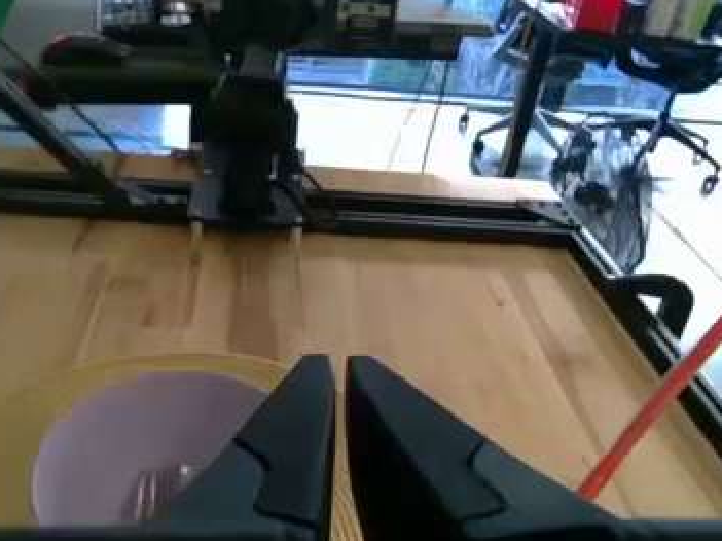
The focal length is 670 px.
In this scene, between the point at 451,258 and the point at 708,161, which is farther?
the point at 708,161

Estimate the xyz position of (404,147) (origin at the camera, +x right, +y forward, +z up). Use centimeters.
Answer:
(18.8, 311.0, 56.7)

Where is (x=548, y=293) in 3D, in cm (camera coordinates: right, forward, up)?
(18.2, 68.7, -2.2)

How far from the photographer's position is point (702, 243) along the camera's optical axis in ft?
8.85

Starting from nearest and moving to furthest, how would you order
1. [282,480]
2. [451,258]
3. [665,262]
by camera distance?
[282,480], [451,258], [665,262]

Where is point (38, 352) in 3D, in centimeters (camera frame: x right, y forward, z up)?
(-25.3, 49.7, -6.5)

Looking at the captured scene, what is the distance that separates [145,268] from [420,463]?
1.924ft

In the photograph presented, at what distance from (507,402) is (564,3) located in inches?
83.14

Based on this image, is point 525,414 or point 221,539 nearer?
point 221,539

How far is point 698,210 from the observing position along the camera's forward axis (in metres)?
2.97

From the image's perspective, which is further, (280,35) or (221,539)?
(280,35)

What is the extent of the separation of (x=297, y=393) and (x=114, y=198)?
0.65 metres

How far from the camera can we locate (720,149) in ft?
11.74

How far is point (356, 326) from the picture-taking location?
23.35 inches

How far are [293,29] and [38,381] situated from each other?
31.4 centimetres

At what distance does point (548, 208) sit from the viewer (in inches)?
31.99

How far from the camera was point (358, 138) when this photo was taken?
3.09 metres

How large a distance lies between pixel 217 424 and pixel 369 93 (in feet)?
10.79

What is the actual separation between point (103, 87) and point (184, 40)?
0.18 meters

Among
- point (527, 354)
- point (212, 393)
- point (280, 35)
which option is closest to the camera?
point (212, 393)

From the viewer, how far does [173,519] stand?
58 millimetres

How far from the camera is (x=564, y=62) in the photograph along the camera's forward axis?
306.0 cm

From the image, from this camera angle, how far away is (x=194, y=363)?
0.51 m
